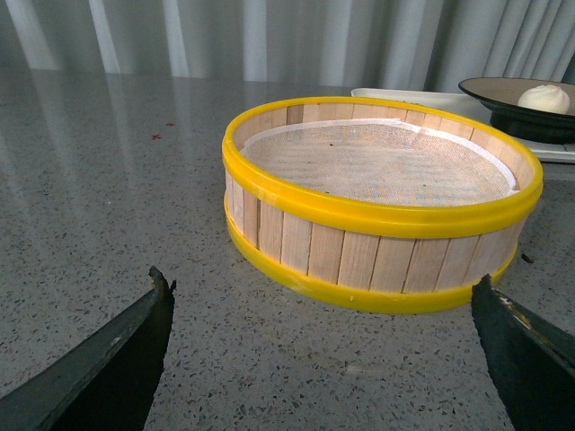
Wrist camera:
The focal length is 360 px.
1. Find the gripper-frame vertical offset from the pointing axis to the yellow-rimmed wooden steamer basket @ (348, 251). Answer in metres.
Down 0.037 m.
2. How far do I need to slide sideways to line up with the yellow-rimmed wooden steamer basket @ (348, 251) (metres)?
Right 0.023 m.
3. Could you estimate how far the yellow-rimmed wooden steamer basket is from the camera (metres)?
0.185 m.
